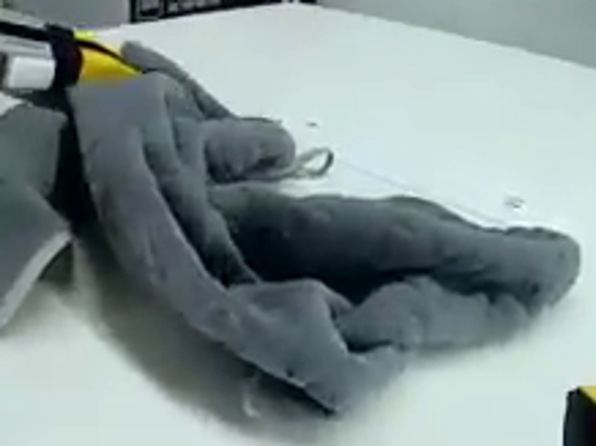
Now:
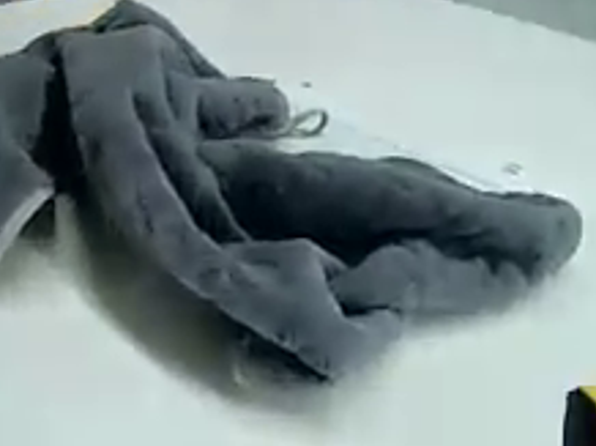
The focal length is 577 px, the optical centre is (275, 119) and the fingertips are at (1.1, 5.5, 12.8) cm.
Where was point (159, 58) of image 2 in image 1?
[166, 105]
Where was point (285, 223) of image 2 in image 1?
[293, 264]
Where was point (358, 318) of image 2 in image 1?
[362, 354]
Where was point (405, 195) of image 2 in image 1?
[407, 236]
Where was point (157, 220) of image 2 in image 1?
[168, 266]
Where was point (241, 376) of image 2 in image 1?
[252, 409]
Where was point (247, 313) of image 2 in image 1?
[255, 352]
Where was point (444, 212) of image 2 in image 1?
[444, 252]
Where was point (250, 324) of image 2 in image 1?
[258, 363]
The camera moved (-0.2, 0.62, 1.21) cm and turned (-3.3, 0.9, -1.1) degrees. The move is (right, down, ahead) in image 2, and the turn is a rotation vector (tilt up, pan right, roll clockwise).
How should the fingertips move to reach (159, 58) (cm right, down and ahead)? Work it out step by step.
In image 1: (166, 105)
Lens distortion: too large to triangulate
Depth by eye: about 29.5 cm
Right of the camera = (x - centre x) * depth / focal length = (159 - 275) * 29.5 / 577 = -5.9 cm
Down from the camera = (y - centre y) * depth / focal length = (58 - 119) * 29.5 / 577 = -3.1 cm
From the fingertips = (right, down, depth) - fingertips = (-5.9, -3.1, 29.5) - (1.1, 5.5, 12.8) = (-7.0, -8.6, 16.7) cm
Between the fingers? no
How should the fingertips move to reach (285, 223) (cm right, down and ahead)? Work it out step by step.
In image 1: (293, 264)
Lens distortion: small
Corrected for the turn = (293, 264) rotated by (3.3, -0.9, 1.1) degrees = (281, 229)
Shift in y = 229 - 223 = 6 px, too small to triangulate
Depth by eye: about 28.6 cm
Right of the camera = (x - centre x) * depth / focal length = (285 - 275) * 28.6 / 577 = 0.5 cm
Down from the camera = (y - centre y) * depth / focal length = (223 - 119) * 28.6 / 577 = 5.2 cm
From the fingertips = (right, down, depth) - fingertips = (0.5, 5.2, 28.6) - (1.1, 5.5, 12.8) = (-0.6, -0.3, 15.8) cm
Between the fingers? no
